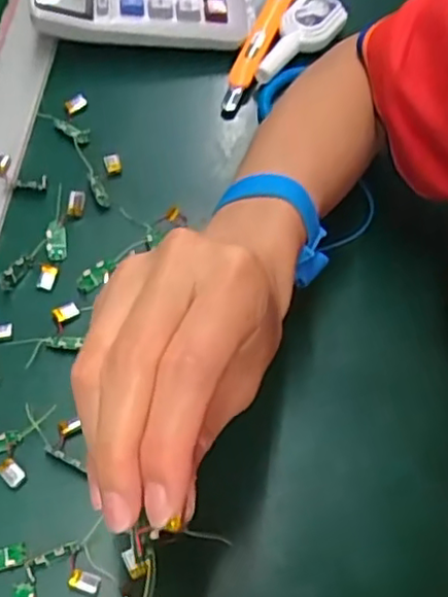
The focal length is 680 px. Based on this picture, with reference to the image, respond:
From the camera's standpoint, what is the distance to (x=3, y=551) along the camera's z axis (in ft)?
1.083

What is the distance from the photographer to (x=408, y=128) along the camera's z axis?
0.372 m

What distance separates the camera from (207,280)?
0.220 m

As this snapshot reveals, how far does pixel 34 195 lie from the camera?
1.460ft

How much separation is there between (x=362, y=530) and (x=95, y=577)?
0.473ft

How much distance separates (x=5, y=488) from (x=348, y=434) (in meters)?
0.191

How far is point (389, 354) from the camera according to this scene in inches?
15.67

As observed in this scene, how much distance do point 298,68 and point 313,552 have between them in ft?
1.122

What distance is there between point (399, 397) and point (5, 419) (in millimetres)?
223

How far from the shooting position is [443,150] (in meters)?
0.371

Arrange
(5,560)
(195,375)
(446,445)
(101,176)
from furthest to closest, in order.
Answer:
(101,176) > (446,445) > (5,560) > (195,375)

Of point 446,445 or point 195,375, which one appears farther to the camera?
point 446,445

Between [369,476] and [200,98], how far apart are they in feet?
0.969

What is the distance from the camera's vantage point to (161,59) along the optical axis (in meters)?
0.508

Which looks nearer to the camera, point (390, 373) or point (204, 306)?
point (204, 306)

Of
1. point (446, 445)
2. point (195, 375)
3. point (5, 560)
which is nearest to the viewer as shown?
point (195, 375)

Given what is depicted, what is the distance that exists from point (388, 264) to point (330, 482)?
5.42 inches

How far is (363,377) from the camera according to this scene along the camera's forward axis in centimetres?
39.2

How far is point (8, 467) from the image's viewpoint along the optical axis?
34.9 centimetres

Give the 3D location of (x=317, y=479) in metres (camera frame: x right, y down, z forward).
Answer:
(0.051, 0.100, 0.366)

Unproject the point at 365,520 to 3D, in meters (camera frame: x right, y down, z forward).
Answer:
(0.077, 0.121, 0.360)

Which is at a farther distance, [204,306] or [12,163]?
[12,163]

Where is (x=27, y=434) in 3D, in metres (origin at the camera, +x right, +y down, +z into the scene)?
(-0.109, 0.076, 0.362)
